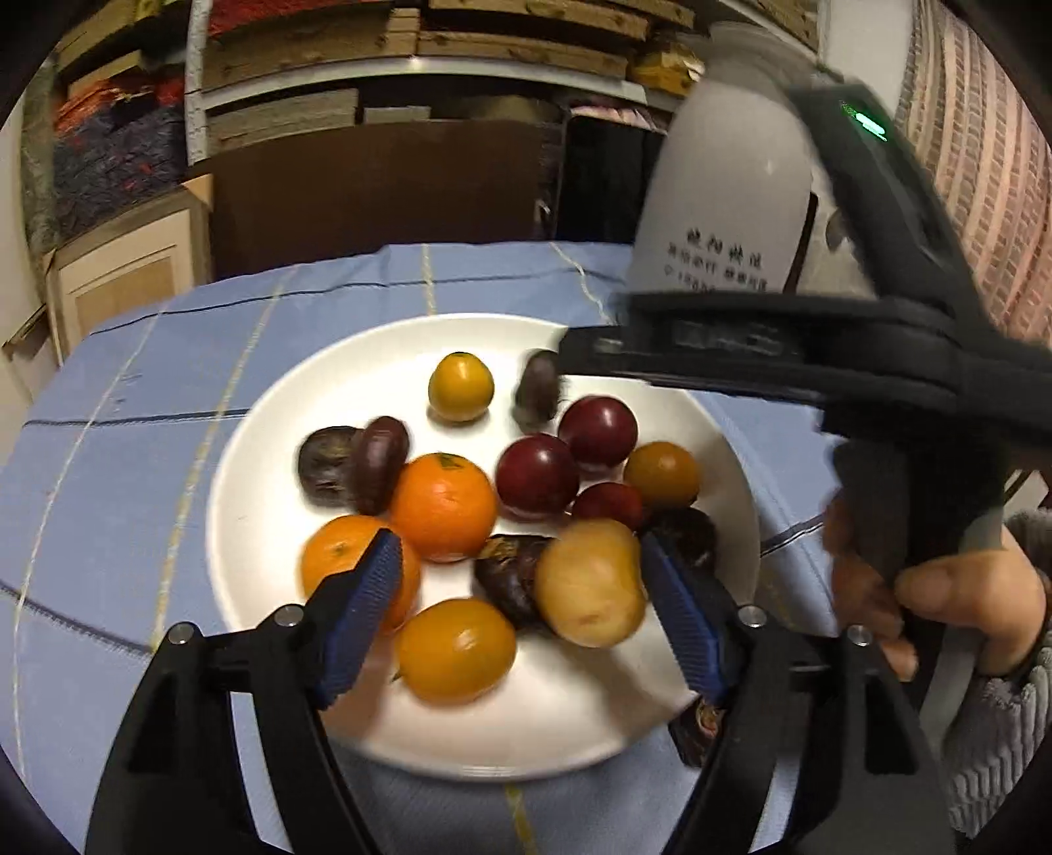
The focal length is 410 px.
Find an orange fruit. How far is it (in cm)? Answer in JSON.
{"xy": [444, 506], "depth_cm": 14.8}
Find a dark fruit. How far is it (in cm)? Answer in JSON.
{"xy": [538, 479], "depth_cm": 16.6}
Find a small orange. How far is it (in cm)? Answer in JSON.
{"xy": [454, 648], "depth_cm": 11.1}
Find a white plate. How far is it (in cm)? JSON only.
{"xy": [567, 708], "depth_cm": 12.3}
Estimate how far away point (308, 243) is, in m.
0.809
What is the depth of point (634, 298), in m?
0.089
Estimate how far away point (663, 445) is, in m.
0.182
